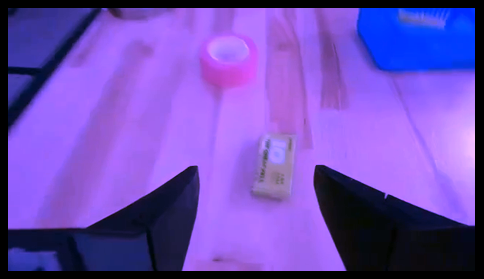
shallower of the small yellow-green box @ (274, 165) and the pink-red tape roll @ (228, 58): the small yellow-green box
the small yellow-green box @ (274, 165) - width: 0.027m
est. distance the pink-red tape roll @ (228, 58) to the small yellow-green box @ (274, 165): 0.133m
